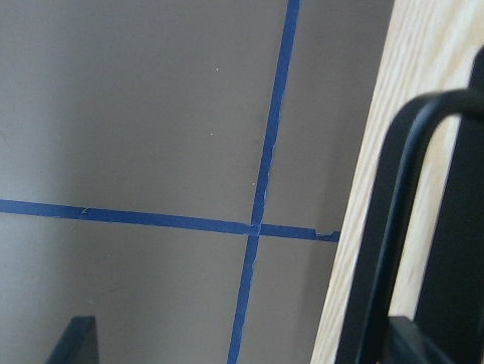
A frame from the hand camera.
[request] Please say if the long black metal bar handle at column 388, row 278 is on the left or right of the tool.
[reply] Right.
